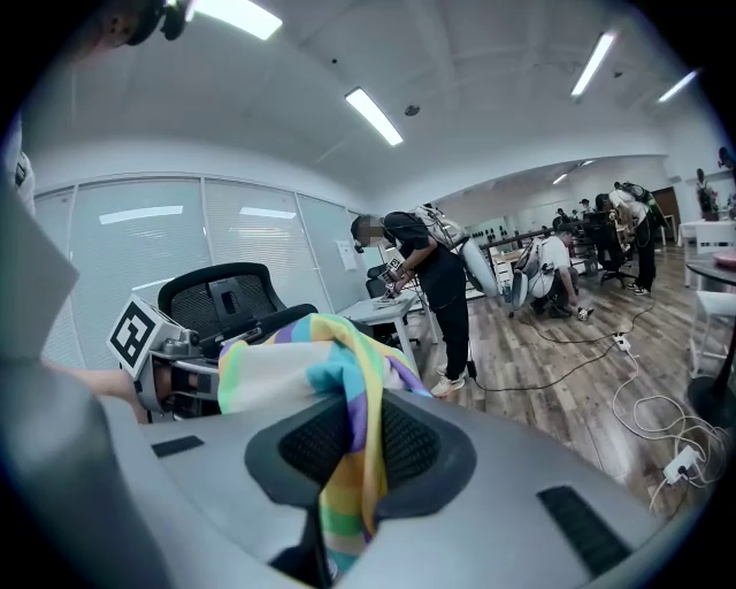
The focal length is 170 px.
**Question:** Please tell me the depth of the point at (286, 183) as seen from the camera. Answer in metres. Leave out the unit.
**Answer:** 1.76

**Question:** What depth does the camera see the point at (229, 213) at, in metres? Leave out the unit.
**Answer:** 1.17

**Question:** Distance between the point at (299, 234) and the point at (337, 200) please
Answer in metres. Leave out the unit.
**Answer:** 1.17

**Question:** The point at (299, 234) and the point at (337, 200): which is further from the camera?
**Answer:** point at (337, 200)

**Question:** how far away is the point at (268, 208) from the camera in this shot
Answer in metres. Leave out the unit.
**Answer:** 1.52

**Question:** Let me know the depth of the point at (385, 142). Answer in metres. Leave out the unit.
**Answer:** 2.51

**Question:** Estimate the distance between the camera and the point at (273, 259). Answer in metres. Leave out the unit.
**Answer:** 1.50

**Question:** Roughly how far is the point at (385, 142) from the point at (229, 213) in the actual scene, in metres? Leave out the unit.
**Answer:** 2.92

